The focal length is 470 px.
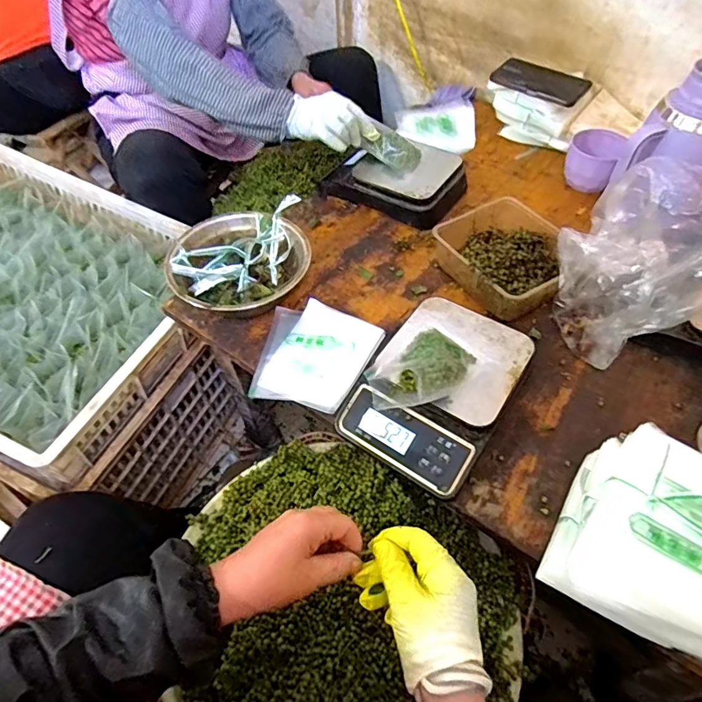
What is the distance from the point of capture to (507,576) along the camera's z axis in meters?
0.516

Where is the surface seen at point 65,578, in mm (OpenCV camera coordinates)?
(-264, 211, 438)

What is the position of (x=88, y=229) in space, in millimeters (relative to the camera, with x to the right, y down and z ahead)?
(-473, -220, 855)

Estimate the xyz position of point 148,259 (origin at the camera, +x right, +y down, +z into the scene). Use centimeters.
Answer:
(-35.3, -15.9, 82.8)

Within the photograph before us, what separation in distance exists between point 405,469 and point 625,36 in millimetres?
808

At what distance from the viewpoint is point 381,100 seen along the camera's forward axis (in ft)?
3.717

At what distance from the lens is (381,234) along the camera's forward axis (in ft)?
2.462

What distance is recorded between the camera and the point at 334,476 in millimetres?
537

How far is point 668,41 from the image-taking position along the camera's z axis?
0.758 metres

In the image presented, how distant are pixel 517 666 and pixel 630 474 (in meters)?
0.227

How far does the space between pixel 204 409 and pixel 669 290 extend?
30.68 inches

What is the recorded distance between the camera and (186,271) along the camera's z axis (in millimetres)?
636

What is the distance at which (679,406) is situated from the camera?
54.2 centimetres

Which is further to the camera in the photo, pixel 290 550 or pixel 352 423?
pixel 352 423

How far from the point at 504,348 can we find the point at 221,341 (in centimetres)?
36.3

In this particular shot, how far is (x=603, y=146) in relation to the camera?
78.1 centimetres

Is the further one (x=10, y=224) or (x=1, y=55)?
(x=1, y=55)

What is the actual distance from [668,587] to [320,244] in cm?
59.1

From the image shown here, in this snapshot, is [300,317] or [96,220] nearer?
[300,317]

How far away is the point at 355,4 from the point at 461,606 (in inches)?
45.59

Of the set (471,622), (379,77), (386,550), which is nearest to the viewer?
(471,622)

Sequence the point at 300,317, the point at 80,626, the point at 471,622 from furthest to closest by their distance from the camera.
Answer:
the point at 300,317
the point at 471,622
the point at 80,626

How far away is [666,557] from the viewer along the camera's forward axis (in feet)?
1.225
